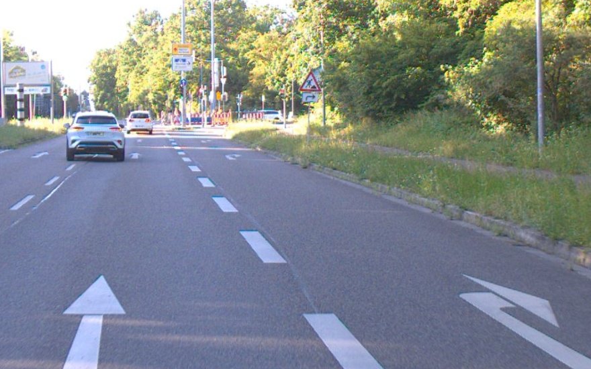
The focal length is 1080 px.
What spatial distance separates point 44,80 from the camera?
7262cm

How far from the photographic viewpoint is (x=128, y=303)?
29.2 feet

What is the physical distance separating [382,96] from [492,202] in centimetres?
3502

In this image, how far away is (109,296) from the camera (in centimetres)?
922

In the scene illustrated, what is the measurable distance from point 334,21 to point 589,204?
155 ft

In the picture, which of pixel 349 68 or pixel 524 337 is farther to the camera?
pixel 349 68

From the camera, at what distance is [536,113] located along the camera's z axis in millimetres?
30640

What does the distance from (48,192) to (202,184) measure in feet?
13.4

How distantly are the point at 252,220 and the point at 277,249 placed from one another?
3548 millimetres

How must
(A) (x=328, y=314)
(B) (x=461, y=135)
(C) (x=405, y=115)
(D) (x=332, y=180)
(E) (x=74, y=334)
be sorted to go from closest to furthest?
(E) (x=74, y=334)
(A) (x=328, y=314)
(D) (x=332, y=180)
(B) (x=461, y=135)
(C) (x=405, y=115)

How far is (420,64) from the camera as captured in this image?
49848mm

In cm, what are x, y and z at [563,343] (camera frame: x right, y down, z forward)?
(184, 104, 764)

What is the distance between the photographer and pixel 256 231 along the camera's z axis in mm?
14383

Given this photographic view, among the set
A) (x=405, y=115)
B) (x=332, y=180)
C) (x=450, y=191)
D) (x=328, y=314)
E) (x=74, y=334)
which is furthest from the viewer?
(x=405, y=115)

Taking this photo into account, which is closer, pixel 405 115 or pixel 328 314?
pixel 328 314

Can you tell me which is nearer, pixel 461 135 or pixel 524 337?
pixel 524 337

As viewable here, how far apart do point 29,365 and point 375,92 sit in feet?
148

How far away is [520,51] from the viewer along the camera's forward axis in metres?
28.8

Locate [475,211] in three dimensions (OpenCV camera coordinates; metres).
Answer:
(2.72, 0.38, 16.60)

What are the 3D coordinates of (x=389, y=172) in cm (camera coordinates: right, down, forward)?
(199, -24, 2292)

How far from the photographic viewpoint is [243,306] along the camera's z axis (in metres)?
8.81

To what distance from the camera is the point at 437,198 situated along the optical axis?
18.8m

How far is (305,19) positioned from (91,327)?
55.5 meters
